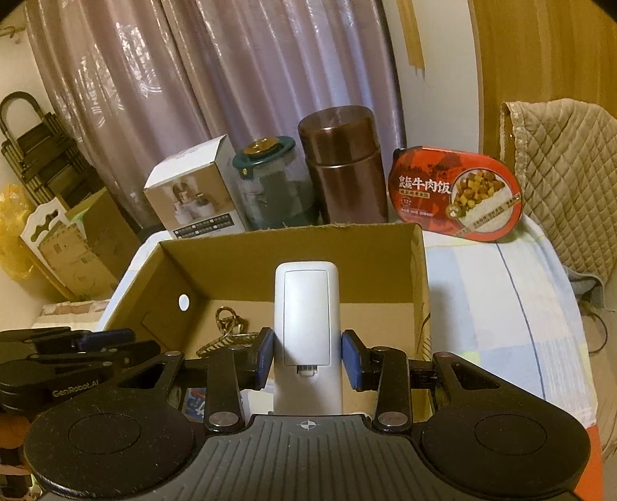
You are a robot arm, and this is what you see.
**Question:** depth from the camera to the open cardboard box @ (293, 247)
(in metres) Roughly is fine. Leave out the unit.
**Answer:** 0.32

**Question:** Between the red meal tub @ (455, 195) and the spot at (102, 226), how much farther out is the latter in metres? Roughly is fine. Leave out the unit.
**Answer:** 0.57

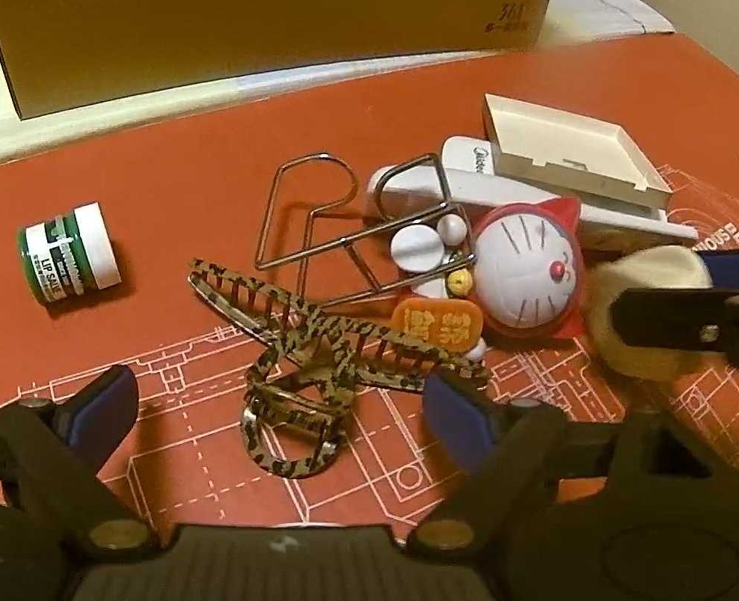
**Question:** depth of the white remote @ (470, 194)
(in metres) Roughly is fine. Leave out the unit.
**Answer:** 0.20

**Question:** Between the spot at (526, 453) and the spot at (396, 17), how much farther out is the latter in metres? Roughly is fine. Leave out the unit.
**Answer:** 0.20

